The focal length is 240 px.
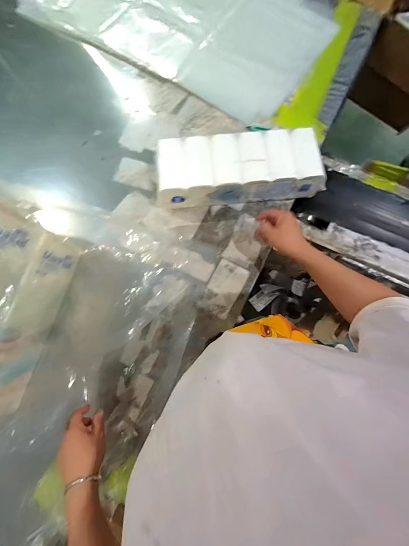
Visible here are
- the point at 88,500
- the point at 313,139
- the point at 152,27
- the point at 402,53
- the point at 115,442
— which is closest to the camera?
the point at 88,500

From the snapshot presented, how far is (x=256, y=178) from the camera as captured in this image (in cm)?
52.7

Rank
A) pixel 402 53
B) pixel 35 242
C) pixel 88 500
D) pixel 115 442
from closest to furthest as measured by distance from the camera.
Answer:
1. pixel 88 500
2. pixel 35 242
3. pixel 115 442
4. pixel 402 53

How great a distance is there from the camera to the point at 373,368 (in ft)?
0.57

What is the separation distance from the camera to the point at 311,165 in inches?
20.87

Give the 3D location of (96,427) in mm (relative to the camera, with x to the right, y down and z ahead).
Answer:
(-192, 276, 422)

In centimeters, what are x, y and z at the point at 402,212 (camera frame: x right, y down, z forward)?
(49.1, -15.0, 58.8)

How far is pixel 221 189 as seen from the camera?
0.54 m

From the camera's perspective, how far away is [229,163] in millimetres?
539

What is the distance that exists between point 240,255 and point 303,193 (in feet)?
0.70

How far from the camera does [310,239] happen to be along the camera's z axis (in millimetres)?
578

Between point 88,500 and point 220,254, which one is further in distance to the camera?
point 220,254

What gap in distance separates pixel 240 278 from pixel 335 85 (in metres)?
0.65

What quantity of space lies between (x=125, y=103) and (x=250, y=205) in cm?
47.1

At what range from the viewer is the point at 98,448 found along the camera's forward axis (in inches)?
15.24

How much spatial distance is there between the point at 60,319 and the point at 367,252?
2.448 ft

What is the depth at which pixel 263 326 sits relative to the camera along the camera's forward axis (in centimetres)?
35.1

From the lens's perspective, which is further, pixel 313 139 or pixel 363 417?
pixel 313 139

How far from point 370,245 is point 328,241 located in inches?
4.07

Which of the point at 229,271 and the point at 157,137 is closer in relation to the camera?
the point at 229,271

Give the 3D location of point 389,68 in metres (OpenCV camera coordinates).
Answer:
(0.719, -0.796, 0.920)

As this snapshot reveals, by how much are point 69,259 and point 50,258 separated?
48 millimetres

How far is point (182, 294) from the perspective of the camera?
1.817 ft
